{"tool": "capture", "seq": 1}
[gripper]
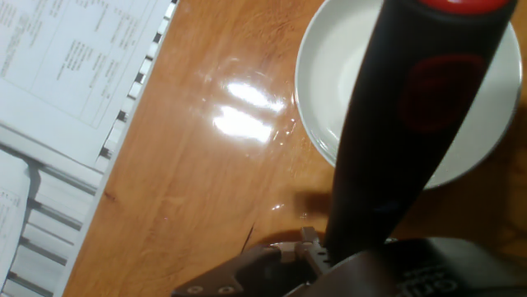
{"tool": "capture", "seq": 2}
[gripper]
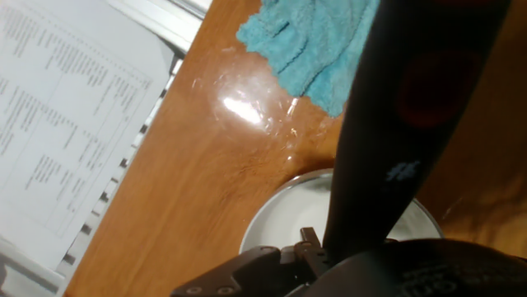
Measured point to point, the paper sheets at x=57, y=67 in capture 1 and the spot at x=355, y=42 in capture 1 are 318mm apart.
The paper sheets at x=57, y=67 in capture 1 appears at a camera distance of 406mm.
